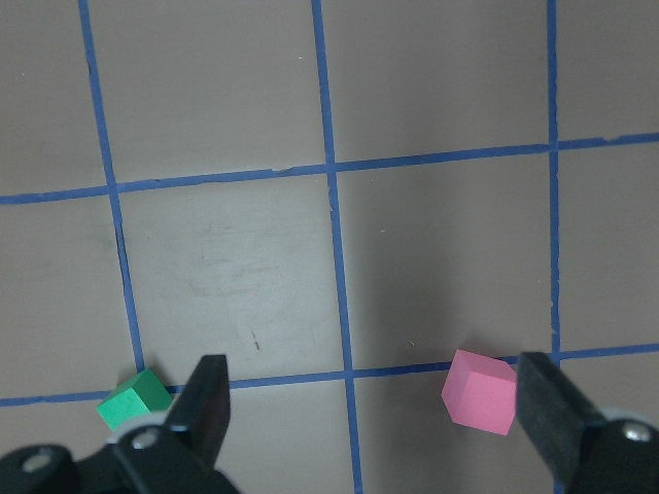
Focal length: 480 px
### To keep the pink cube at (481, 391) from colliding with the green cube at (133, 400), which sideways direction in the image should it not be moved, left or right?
Left.

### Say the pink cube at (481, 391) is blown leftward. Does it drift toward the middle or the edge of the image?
The middle.

